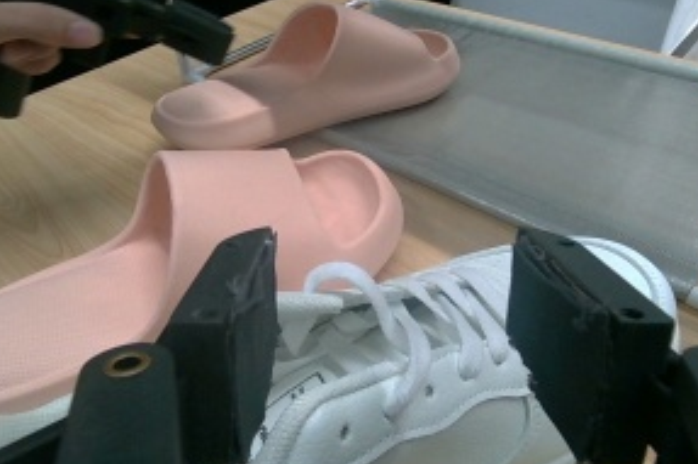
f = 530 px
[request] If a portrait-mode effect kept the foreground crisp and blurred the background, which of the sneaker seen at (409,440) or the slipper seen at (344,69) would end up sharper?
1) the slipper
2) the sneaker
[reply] 2
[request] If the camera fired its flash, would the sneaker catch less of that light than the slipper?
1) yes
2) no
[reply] 2
